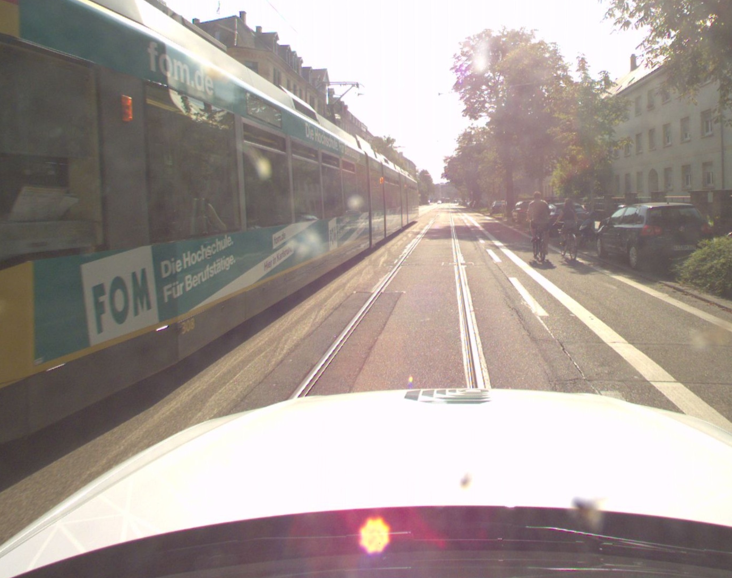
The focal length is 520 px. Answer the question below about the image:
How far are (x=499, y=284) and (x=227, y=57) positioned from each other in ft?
19.0

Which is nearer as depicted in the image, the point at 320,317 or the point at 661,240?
the point at 320,317

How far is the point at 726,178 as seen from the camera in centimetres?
2495

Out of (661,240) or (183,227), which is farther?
(661,240)

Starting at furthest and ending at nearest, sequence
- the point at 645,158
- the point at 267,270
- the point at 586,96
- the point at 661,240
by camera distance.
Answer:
1. the point at 645,158
2. the point at 586,96
3. the point at 661,240
4. the point at 267,270

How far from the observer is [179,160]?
15.1 feet

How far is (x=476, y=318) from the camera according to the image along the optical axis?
6.86 metres

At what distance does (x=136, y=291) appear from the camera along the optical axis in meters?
4.15

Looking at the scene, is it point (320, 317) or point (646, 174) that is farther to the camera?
point (646, 174)

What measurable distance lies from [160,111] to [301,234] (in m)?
3.81

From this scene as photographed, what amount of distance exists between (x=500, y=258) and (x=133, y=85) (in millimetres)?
11058

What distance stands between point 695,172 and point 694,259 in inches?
973

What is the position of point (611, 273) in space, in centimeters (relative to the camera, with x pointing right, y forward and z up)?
(550, 1103, 30)

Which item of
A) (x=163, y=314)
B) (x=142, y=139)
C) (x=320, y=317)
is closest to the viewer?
(x=142, y=139)

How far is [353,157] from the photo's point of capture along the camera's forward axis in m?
12.3

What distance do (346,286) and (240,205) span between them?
3.13 metres

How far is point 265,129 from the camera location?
21.4 feet

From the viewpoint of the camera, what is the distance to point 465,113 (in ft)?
127

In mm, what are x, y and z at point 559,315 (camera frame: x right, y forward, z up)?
(2577, 6741, -360)

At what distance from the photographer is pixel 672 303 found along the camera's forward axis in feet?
24.7

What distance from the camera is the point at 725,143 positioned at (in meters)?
24.6

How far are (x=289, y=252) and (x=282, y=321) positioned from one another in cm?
98

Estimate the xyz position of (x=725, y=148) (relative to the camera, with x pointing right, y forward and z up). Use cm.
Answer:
(1942, 2466, 724)
